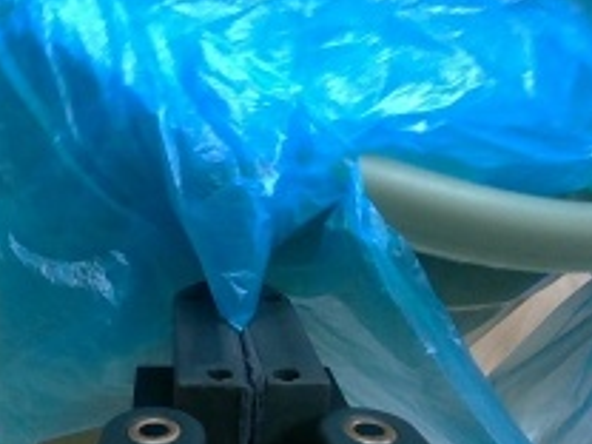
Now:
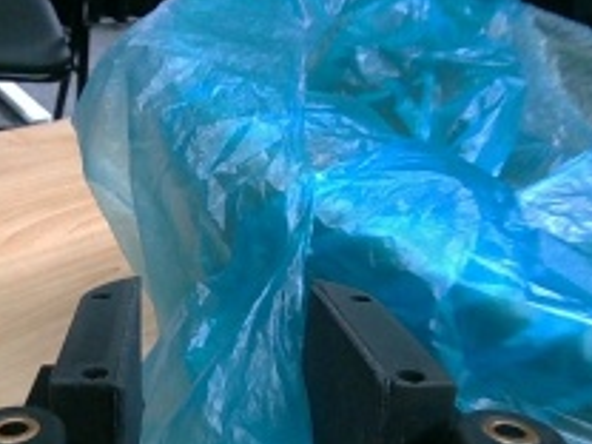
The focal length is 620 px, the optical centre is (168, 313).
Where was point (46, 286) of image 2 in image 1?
out of view
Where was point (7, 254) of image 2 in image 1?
out of view
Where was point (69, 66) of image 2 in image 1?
out of view
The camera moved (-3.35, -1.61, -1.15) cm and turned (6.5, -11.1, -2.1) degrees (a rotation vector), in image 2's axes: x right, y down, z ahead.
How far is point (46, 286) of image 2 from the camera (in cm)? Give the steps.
Same point in image 1: out of view, so can't triangulate
Depth ≈ 38.0 cm
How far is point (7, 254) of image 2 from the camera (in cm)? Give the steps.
Same point in image 1: out of view, so can't triangulate
Depth ≈ 39.6 cm
